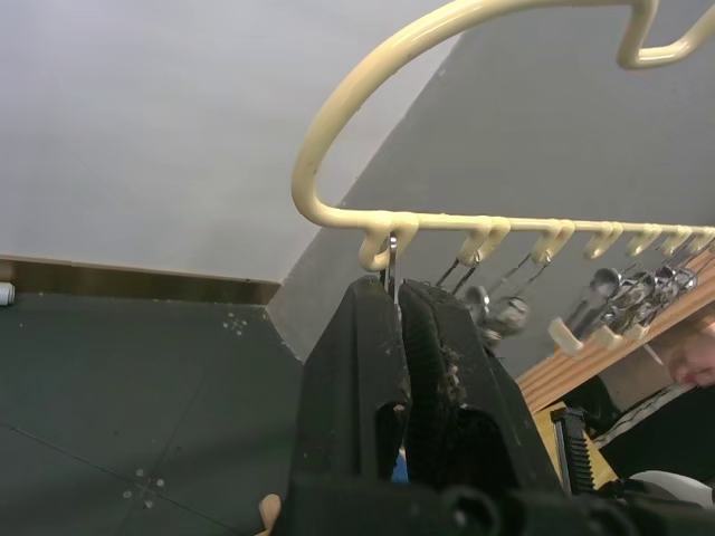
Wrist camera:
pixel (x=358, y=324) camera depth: 73 mm
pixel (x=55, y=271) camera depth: 897 mm
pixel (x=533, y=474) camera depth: 61 mm
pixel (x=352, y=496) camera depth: 50 mm
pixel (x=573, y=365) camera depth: 538 mm
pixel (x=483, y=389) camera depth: 66 mm
